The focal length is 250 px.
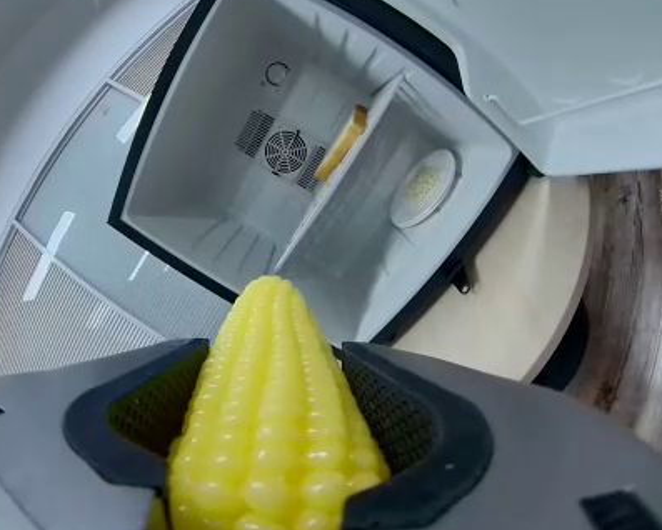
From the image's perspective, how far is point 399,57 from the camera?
22.9cm

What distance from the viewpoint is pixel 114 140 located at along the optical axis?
1019 millimetres

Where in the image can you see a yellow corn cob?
[262, 454]

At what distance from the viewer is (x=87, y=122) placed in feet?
3.06

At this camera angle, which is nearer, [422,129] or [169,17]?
[422,129]

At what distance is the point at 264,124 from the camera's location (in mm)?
413

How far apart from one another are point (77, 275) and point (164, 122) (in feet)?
4.78

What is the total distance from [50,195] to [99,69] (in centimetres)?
94.3

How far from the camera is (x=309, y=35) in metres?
0.26

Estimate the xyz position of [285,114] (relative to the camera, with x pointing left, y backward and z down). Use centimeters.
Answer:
(7.5, -40.9, -27.9)

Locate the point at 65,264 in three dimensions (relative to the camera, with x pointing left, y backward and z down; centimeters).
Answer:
(149.1, -96.3, 6.4)

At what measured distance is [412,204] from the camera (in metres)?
0.42

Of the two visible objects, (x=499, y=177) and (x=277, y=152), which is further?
(x=277, y=152)

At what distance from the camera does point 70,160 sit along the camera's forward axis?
3.022 ft

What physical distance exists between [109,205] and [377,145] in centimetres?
145.7

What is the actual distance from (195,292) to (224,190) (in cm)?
98.2

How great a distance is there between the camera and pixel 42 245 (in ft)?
2.93

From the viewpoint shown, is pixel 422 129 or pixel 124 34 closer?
pixel 422 129
